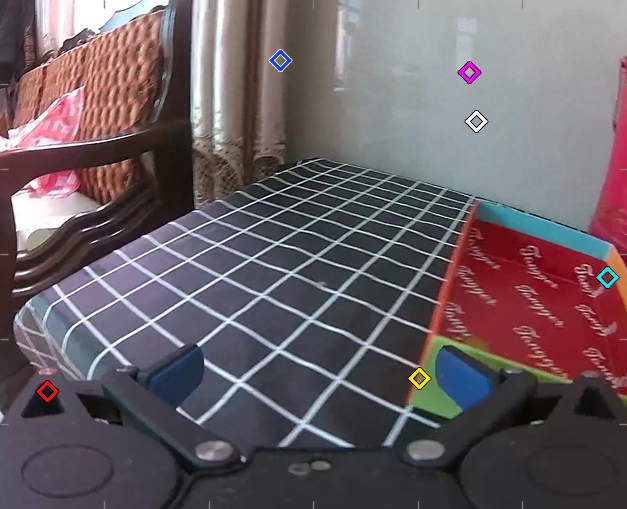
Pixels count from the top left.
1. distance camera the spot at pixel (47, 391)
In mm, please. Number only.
70
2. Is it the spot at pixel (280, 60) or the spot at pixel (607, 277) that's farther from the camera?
spot at pixel (280, 60)
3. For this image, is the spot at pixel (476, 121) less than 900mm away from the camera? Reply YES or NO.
YES
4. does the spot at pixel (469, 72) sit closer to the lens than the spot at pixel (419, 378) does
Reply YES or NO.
NO
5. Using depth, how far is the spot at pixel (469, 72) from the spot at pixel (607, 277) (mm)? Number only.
374
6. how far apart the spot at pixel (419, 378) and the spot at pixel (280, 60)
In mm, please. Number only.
580
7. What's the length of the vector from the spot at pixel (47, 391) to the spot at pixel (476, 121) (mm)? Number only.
593
